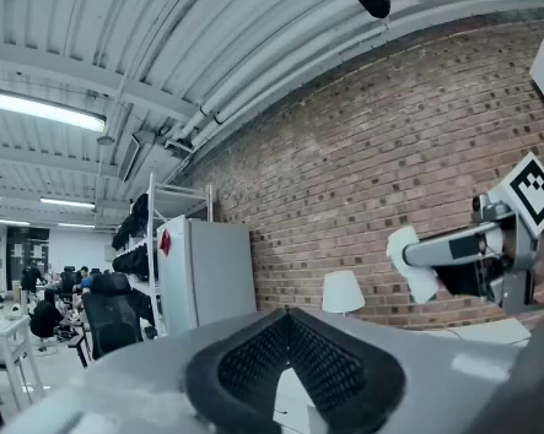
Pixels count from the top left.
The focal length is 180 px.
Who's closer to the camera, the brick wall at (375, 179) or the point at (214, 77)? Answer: the brick wall at (375, 179)
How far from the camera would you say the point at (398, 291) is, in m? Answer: 0.798 meters
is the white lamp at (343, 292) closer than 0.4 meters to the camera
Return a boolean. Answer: false
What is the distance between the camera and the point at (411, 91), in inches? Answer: 30.4 inches
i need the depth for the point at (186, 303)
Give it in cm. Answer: 96.1 centimeters
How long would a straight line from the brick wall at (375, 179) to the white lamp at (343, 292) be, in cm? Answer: 61.9 centimeters
